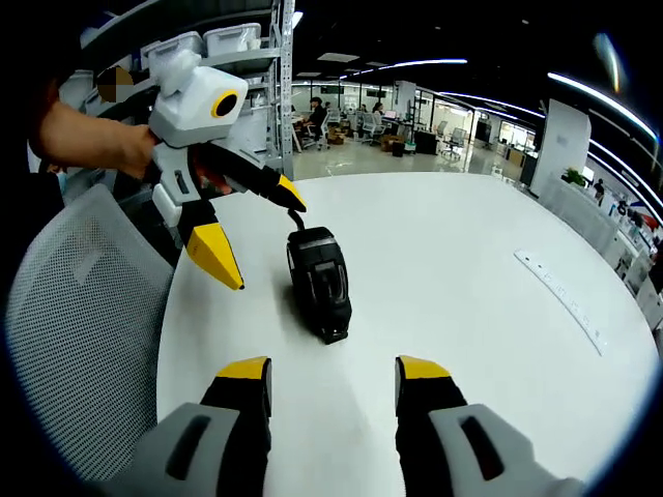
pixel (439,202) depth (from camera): 47.7 cm
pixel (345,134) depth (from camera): 484.4 cm
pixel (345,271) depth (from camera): 19.0 cm
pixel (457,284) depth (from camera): 26.5 cm
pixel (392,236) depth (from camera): 35.2 cm
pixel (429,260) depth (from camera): 30.6 cm
